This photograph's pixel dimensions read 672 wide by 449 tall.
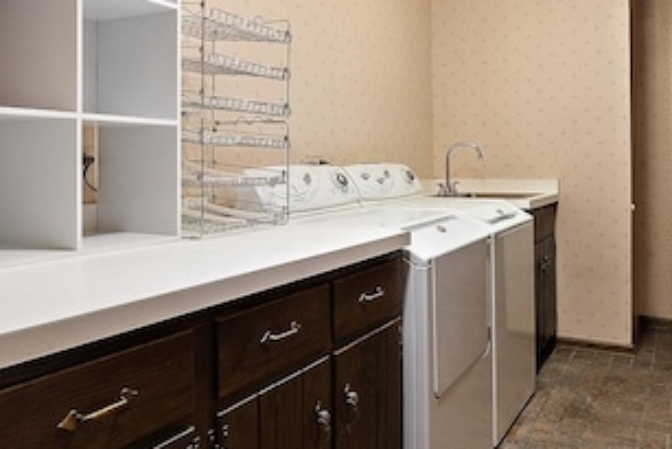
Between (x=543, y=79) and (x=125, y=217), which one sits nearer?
(x=125, y=217)

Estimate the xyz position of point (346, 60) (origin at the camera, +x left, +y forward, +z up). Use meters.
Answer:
(-0.06, 3.29, 0.86)

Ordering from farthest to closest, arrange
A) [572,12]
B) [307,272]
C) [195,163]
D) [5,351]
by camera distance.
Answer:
[572,12]
[195,163]
[307,272]
[5,351]

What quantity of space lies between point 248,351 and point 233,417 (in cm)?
12

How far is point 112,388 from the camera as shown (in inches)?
39.8

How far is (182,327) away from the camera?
1.14 m

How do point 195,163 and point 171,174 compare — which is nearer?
point 171,174

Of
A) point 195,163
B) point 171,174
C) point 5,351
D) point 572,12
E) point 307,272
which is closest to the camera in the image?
point 5,351

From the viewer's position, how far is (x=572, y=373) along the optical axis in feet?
11.6

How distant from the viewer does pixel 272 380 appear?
139 centimetres

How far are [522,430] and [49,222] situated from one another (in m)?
2.13

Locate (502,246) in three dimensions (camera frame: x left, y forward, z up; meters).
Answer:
(-0.68, 2.63, -0.08)

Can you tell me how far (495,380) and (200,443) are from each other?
1637 mm

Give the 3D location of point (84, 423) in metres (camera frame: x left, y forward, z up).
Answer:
(0.35, 0.97, -0.28)

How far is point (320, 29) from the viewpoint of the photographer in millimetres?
3046

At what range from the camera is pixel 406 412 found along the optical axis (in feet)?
6.45

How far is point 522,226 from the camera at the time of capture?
2908 mm

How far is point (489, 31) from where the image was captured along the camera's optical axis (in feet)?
13.7

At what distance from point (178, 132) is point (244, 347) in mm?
740

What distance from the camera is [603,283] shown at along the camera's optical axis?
13.0ft

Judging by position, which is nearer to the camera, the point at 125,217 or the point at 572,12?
the point at 125,217

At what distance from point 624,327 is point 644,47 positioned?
76.3 inches

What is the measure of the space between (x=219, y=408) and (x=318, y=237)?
2.06ft
